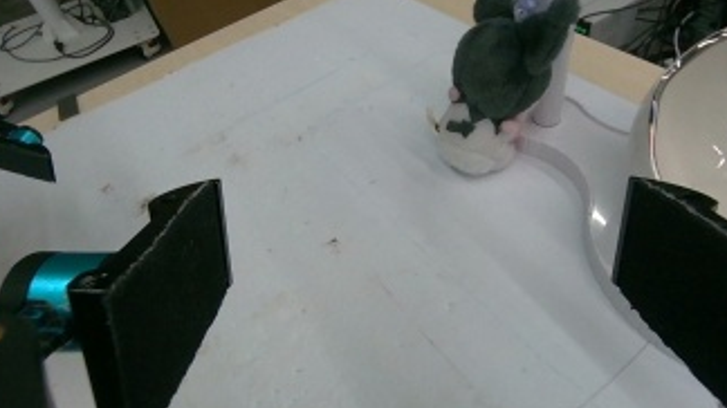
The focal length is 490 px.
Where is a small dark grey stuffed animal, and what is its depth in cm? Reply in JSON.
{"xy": [508, 50], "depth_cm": 27.8}
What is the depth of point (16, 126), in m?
0.300
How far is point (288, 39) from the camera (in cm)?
51.7
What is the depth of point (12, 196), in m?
0.408
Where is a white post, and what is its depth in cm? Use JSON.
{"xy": [61, 32], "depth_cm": 190.0}
